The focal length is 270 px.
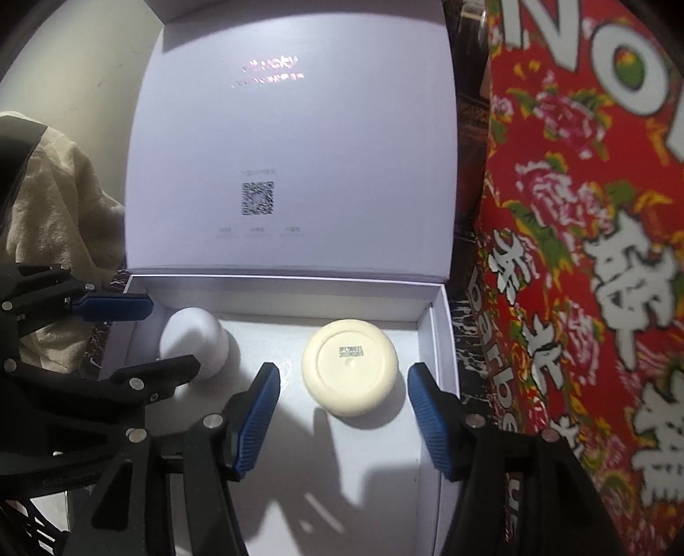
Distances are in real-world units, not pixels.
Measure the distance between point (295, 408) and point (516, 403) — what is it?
145 mm

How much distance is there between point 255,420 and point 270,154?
131 millimetres

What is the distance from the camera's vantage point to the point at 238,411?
0.07 m

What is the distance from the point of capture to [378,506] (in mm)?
128

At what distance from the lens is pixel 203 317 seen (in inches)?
6.42

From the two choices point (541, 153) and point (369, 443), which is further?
point (369, 443)

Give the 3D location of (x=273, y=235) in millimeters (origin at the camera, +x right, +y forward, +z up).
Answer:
(-38, 148, 24)

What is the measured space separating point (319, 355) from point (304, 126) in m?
0.12

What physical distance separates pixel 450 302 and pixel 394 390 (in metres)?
0.09

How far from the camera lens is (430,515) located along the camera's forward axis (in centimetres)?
10.6

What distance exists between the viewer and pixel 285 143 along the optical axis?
0.14 m

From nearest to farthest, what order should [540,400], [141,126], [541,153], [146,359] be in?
[541,153] → [540,400] → [141,126] → [146,359]

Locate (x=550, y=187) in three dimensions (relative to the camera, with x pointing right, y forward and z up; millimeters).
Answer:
(77, 75, 35)

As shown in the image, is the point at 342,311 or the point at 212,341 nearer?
the point at 212,341

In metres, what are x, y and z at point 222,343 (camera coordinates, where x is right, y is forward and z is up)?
(-0.080, 0.164, -0.043)

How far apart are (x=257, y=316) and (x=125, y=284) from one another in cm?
17.1

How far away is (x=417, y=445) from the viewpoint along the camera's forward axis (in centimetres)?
15.0

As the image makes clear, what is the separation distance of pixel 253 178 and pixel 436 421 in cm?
14.5

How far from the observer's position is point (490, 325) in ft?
0.54

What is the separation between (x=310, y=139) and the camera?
0.13 m

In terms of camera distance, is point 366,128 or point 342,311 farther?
point 342,311

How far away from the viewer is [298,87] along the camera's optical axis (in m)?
0.13

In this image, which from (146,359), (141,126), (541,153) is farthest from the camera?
(146,359)
